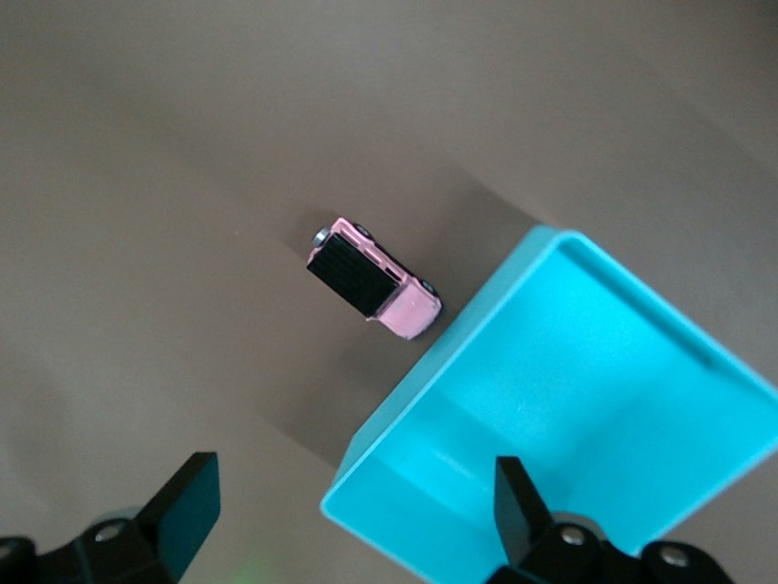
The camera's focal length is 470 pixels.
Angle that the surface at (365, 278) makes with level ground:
2°
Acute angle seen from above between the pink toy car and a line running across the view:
40°
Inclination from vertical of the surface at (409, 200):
90°
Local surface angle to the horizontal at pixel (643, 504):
85°
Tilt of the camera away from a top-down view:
18°
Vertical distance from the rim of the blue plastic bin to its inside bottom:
10cm
